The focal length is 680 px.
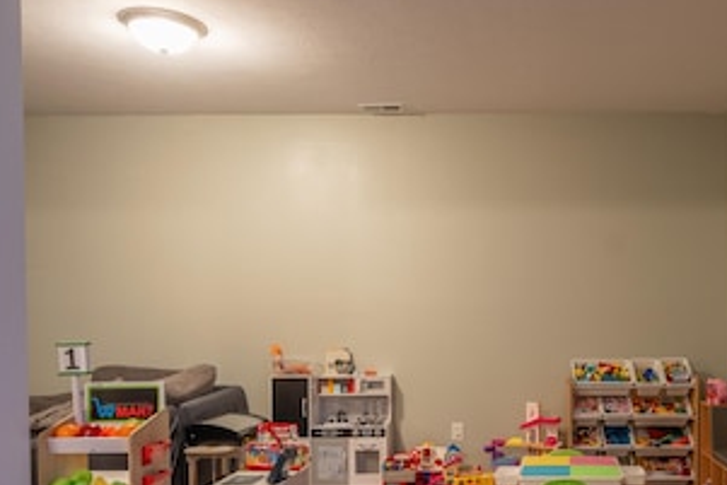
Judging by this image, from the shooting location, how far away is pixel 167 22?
3901 millimetres

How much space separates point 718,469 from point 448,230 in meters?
2.61

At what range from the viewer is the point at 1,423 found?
7.58 ft

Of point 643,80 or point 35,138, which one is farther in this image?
point 35,138

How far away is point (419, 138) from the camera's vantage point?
5397mm

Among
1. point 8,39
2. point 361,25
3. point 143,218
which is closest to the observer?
point 8,39

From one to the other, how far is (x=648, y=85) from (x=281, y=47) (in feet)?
7.67

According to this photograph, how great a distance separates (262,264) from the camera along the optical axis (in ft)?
18.4

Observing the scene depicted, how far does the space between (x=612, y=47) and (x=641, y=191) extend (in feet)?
4.94

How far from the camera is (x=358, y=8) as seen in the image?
12.0 ft

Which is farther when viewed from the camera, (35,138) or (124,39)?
(35,138)

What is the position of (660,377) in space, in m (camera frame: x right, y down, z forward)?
(2.14, 0.96, 4.54)

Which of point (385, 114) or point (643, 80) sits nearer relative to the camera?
point (643, 80)

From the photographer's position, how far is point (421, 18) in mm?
3700

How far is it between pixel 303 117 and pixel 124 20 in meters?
1.75

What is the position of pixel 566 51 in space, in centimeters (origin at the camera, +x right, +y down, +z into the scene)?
(120, -111, 398)

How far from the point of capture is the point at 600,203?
5063mm

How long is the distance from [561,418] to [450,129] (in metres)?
2.35

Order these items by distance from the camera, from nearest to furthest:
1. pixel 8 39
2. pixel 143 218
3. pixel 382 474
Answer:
pixel 8 39, pixel 382 474, pixel 143 218

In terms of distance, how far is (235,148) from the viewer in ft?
18.8

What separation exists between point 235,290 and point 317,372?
0.93 m

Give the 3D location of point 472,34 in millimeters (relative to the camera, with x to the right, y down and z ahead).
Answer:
(620, -1119, 3849)

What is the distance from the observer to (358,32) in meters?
3.96
